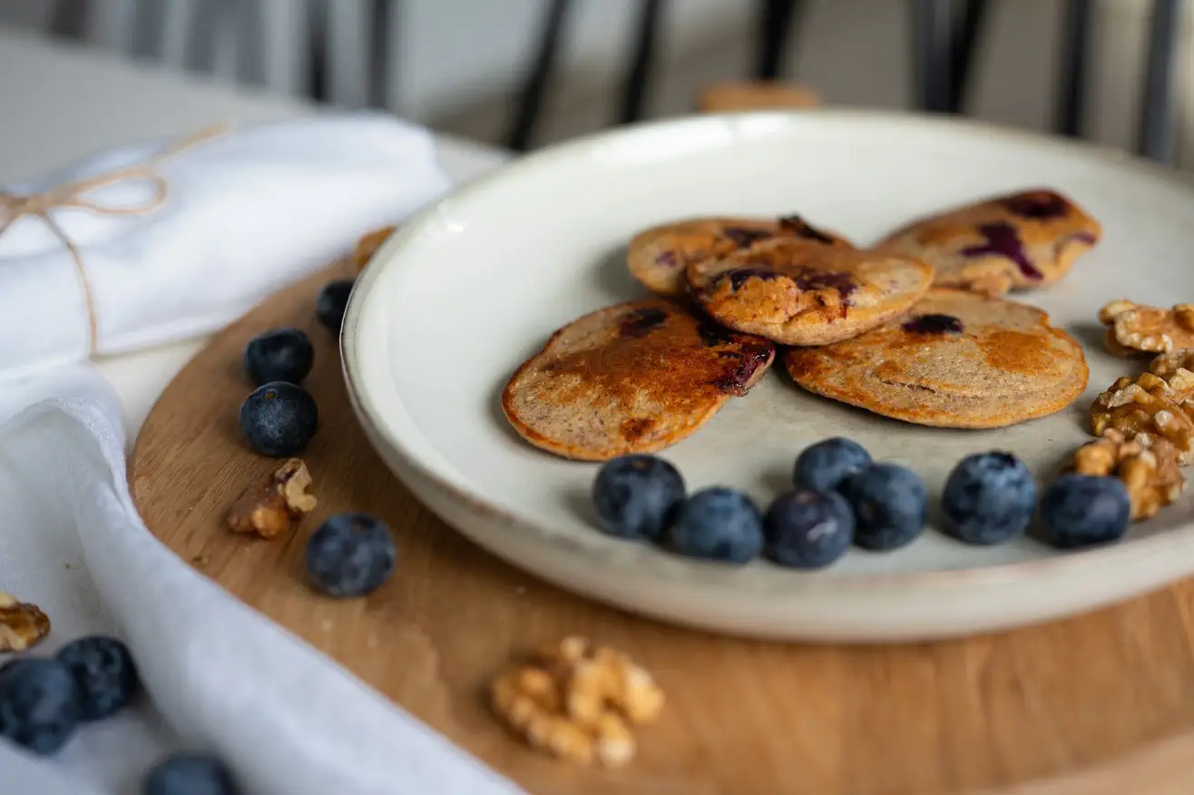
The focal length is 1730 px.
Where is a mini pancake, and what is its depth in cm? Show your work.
Location: (952, 364)
Opposite edges: (787, 367), (1085, 362)
Span in pixels = √((1085 - 787)² + (367 - 362)²) = 298 px
Actual span ≈ 5.9 cm
Distance = focal length × actual span / span in pixels = 1730 × 5.9 / 298 = 34.3 cm
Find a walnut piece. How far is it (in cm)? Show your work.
Location: (578, 702)
Opposite edges: (490, 691), (660, 711)
Span in pixels = √((660 - 490)² + (711 - 691)²) = 171 px
Actual span ≈ 2.7 cm
Distance = focal length × actual span / span in pixels = 1730 × 2.7 / 171 = 27.3 cm
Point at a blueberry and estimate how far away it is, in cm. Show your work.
Location: (638, 496)
Opposite edges: (595, 506), (683, 485)
Span in pixels = √((683 - 595)² + (506 - 485)²) = 90 px
Actual span ≈ 1.6 cm
Distance = focal length × actual span / span in pixels = 1730 × 1.6 / 90 = 30.8 cm
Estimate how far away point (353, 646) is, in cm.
29.3
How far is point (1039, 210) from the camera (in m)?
0.403
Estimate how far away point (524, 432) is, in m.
0.328
